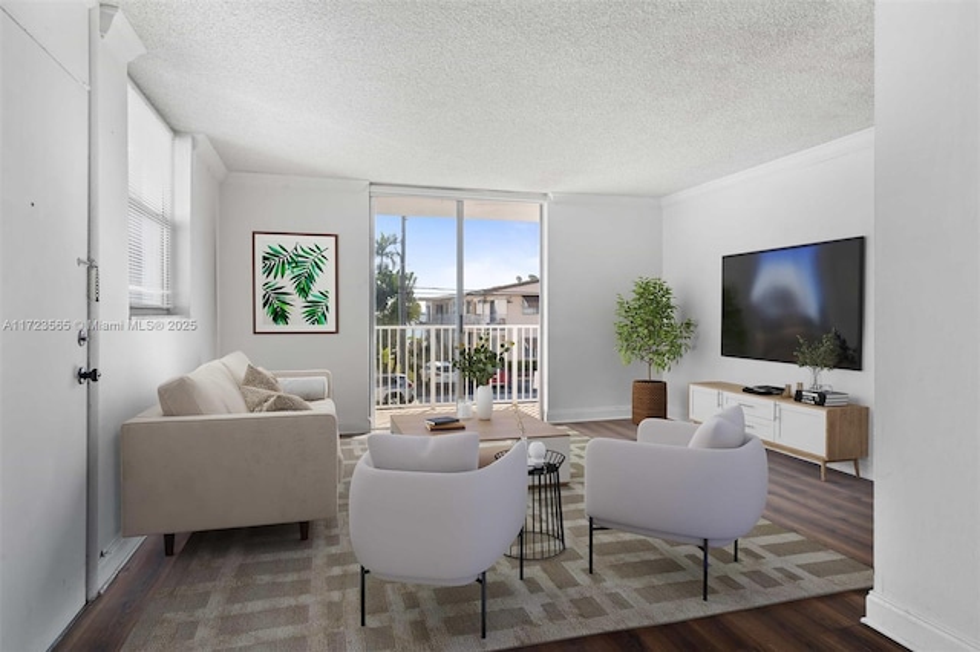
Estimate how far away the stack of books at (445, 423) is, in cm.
397.9
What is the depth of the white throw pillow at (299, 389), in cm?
467.2
